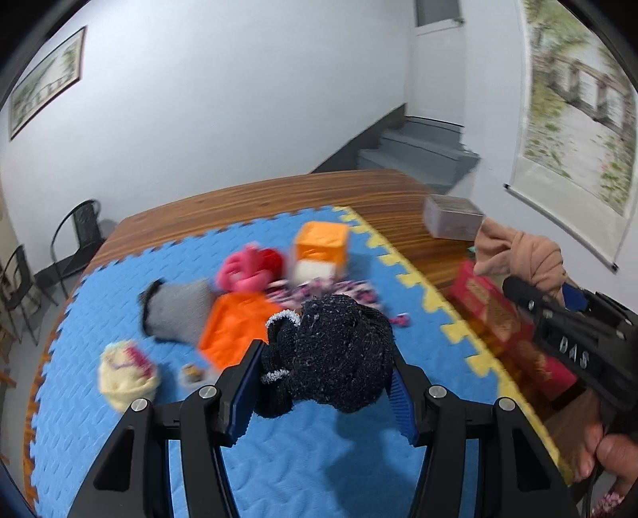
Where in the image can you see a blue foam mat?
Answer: (119, 287)
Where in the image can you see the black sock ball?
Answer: (331, 354)
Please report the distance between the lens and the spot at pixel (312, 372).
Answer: 9.2 cm
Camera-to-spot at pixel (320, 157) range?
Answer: 184.7 cm
